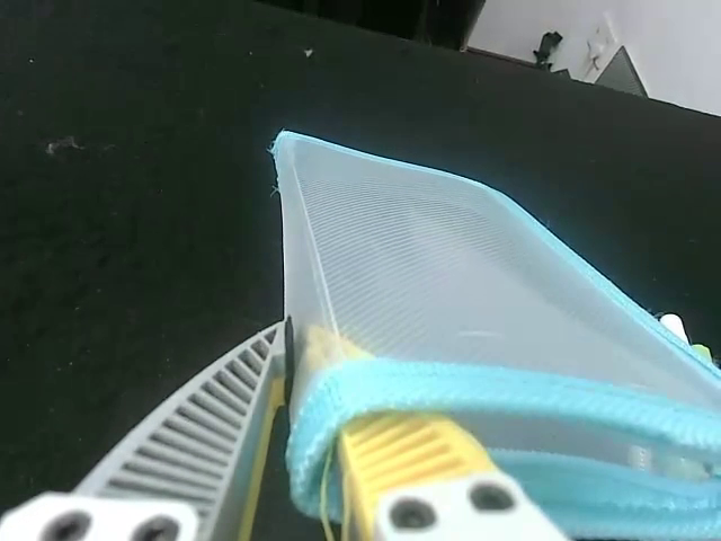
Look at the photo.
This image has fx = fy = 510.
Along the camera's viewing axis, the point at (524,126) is 43.7 centimeters out.
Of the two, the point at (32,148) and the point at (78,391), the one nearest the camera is the point at (78,391).
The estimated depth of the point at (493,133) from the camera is 42.2 centimeters.
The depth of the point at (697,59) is 108.2 centimeters.
